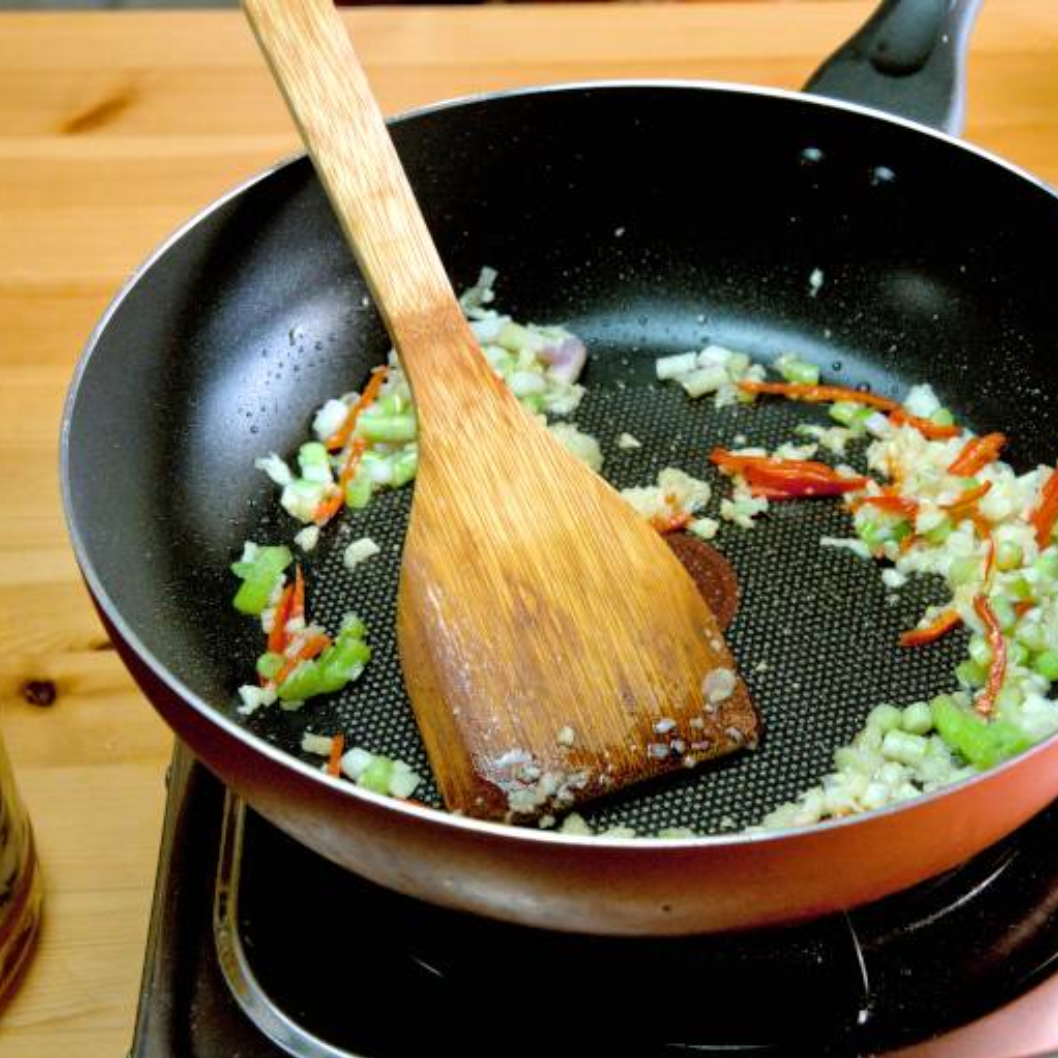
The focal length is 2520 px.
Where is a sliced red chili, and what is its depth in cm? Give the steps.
Location: (787, 477)
Edges: (711, 460), (862, 489)
Span in the image = √((862 − 711)² + (489 − 460)²) = 154 px
Real span ≈ 3.9 cm
Distance from the camera = focal length × real span / span in the image = 2520 × 3.9 / 154 = 63.8 cm
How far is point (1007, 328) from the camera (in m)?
0.653
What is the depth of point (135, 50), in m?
0.784
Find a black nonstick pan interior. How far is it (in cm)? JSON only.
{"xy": [649, 292], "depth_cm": 68.9}
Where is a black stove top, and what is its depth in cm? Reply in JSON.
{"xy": [812, 1009], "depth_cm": 52.5}
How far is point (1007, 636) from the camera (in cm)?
60.0
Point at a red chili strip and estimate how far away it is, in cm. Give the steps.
Location: (847, 396)
Edges: (742, 379), (961, 431)
Span in the image = √((961 − 742)² + (431 − 379)²) = 225 px
Real span ≈ 5.9 cm
Distance from the camera = focal length × real span / span in the image = 2520 × 5.9 / 225 = 66.1 cm
